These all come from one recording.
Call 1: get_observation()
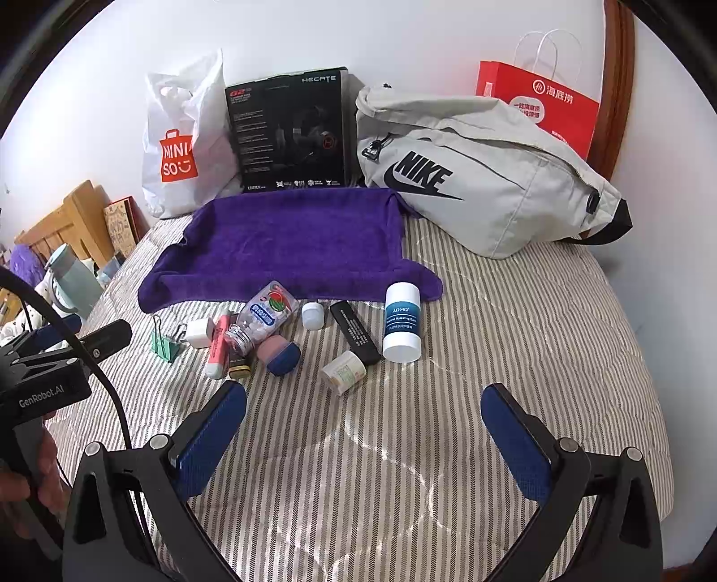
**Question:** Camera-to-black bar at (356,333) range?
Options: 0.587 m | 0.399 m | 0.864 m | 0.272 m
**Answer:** 0.272 m

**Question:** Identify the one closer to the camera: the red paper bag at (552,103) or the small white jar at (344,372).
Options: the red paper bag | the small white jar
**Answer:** the small white jar

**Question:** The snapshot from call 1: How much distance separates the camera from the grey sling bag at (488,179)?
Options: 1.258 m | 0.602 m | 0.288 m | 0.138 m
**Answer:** 0.288 m

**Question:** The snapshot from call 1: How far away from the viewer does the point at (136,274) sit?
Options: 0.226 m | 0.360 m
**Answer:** 0.360 m

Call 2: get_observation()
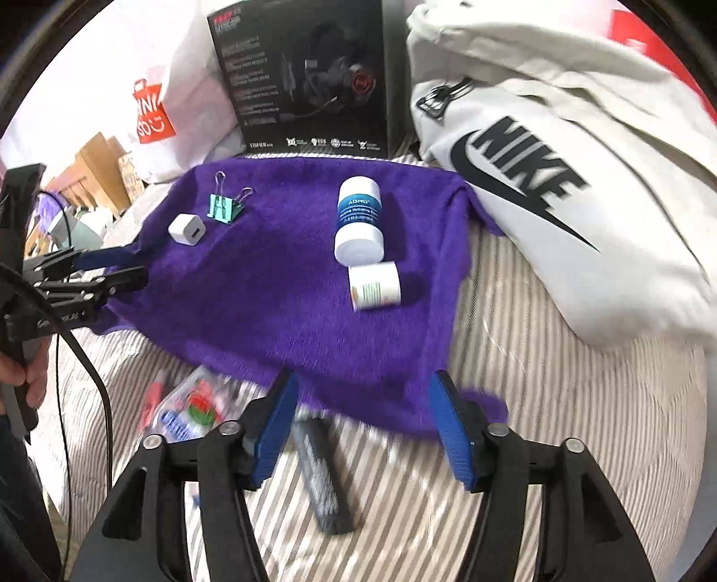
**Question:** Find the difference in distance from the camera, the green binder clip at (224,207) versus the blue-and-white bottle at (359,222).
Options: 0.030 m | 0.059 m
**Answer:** 0.059 m

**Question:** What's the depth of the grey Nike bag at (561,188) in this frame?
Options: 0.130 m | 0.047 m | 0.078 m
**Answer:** 0.130 m

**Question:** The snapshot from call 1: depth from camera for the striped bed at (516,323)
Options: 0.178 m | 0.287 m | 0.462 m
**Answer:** 0.287 m

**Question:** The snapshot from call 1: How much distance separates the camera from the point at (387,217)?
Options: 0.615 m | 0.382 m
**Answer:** 0.382 m

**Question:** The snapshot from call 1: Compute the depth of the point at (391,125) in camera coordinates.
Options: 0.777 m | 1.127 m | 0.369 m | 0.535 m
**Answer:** 0.369 m

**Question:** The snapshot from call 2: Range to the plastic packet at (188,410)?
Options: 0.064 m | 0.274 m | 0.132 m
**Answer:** 0.132 m

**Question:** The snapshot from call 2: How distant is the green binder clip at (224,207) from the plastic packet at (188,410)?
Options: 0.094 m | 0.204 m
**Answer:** 0.204 m

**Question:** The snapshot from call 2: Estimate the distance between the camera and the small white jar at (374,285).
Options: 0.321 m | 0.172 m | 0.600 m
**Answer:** 0.172 m

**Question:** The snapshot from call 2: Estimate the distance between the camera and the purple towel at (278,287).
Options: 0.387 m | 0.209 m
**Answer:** 0.209 m

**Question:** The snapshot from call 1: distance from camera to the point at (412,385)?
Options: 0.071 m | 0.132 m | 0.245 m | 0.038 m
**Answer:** 0.245 m

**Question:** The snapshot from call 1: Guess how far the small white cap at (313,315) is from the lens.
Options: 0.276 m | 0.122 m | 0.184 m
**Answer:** 0.276 m

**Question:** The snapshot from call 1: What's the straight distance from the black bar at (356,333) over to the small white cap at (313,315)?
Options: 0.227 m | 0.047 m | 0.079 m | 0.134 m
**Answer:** 0.047 m

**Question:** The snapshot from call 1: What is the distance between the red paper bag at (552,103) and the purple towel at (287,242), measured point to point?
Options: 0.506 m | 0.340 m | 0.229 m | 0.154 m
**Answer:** 0.506 m

